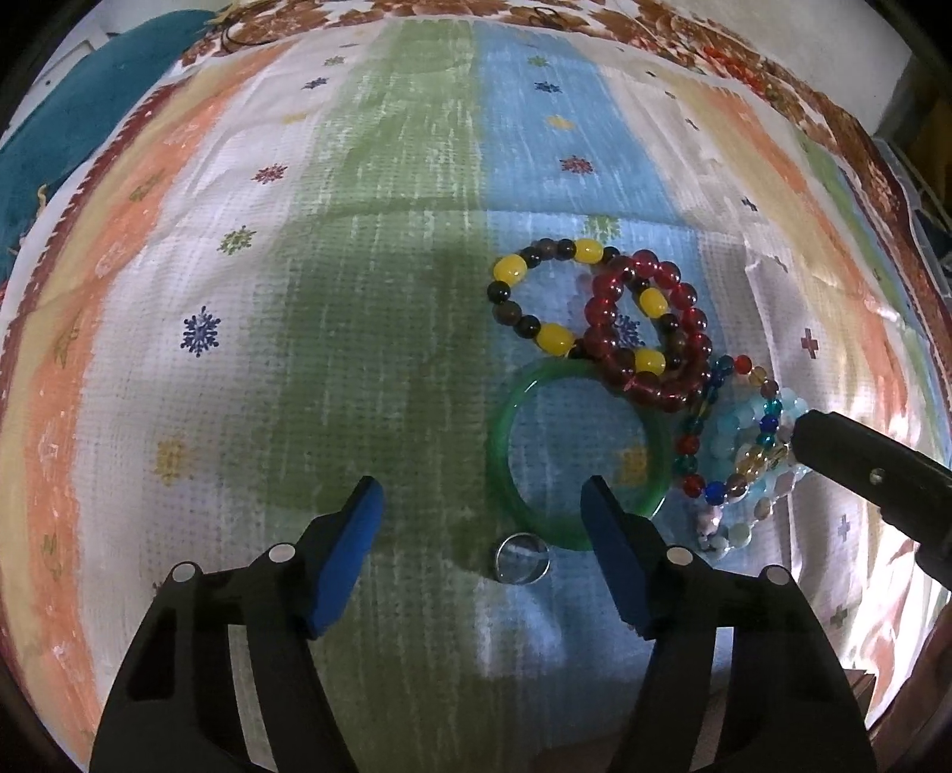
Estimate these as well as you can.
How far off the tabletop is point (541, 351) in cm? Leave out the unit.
0.0
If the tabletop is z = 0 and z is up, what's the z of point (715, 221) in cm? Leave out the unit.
1.7
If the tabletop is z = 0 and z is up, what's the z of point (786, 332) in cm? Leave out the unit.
1.6
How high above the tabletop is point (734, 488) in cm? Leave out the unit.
1.6
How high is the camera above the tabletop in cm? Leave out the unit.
12.6
